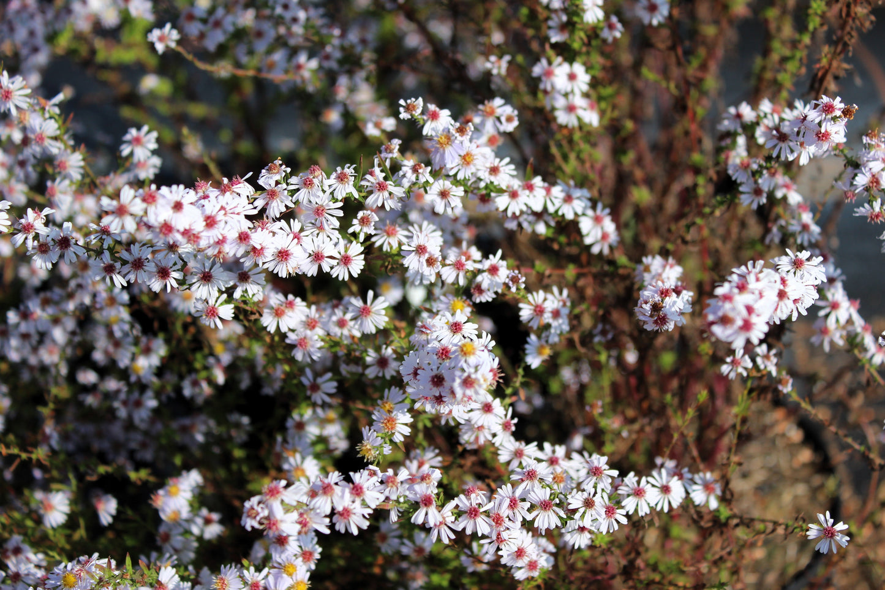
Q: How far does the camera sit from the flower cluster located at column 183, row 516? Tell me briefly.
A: Close to 32.3 cm.
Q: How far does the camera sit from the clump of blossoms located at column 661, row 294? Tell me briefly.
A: Close to 25.5 cm.
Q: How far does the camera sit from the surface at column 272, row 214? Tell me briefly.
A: Close to 25.2 cm.
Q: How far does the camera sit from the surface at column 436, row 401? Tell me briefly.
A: Close to 24.5 cm.
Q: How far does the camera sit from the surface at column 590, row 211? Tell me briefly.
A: Close to 32.1 cm.
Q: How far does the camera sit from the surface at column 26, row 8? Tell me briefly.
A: Close to 42.3 cm.
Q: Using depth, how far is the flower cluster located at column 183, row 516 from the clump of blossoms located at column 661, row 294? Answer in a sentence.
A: It comes to 20.7 cm.
